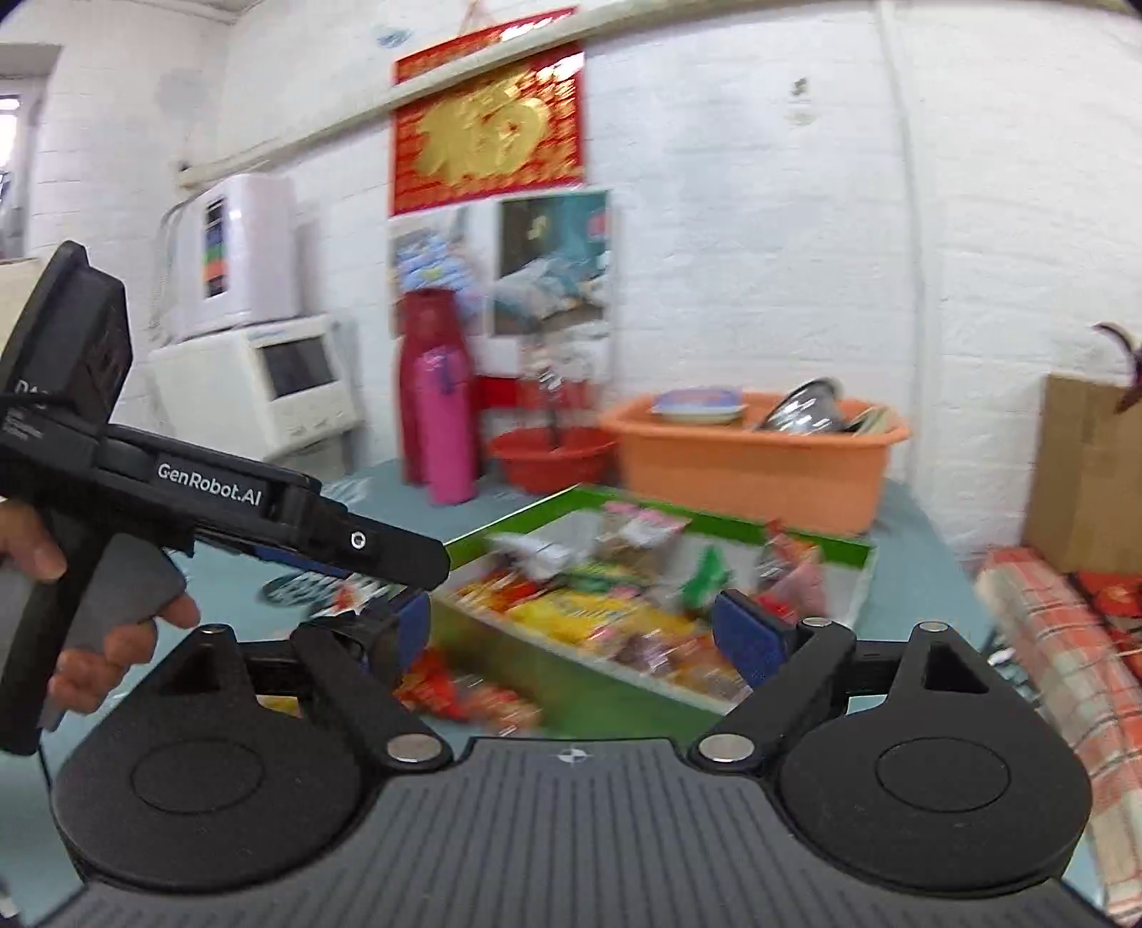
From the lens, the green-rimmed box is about 0.246 m away.
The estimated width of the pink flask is 0.066 m.
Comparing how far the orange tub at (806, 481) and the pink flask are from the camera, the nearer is the orange tub.
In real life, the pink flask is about 0.199 m long.
